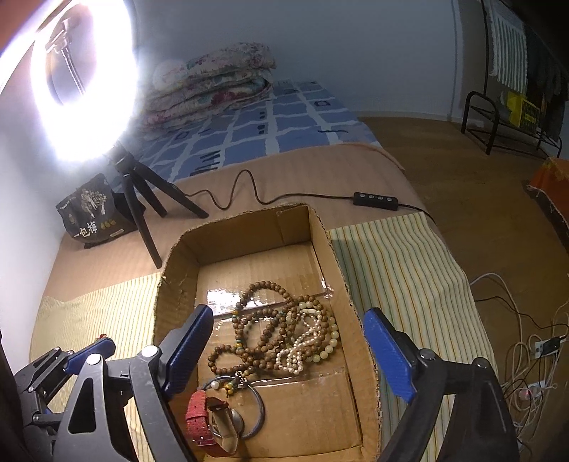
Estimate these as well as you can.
From where this photo was taken, how far away is the cardboard box @ (359, 355)?
Answer: 0.147 meters
Is pixel (404, 134) nearer the camera than pixel (306, 107), or is it the reverse?
Answer: Pixel (306, 107)
I want to know how far the red-strapped watch is from the camera.
Answer: 0.119 meters
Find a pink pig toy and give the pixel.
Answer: No pink pig toy in view
Which one is deeper in the image, pixel (125, 218) or pixel (425, 161)?
Answer: Pixel (425, 161)
